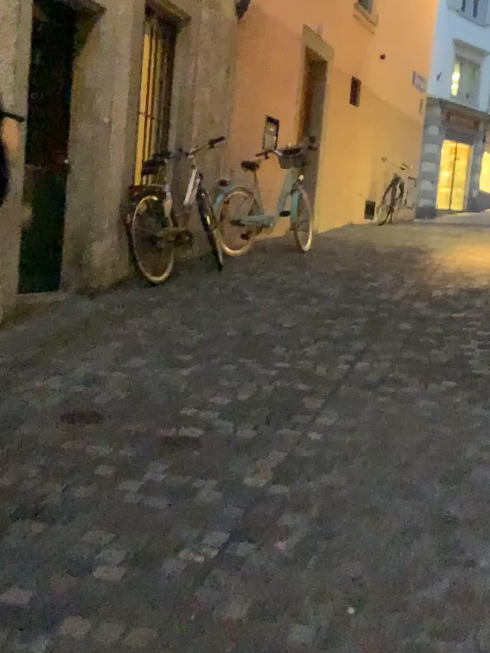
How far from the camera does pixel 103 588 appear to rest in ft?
8.56

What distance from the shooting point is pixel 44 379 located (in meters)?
4.53

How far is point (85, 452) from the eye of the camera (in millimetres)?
3602

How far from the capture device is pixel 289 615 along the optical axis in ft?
8.14

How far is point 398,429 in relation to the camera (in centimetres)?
400

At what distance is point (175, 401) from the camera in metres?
4.27

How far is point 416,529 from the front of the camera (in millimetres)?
2993

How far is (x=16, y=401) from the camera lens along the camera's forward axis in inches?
164
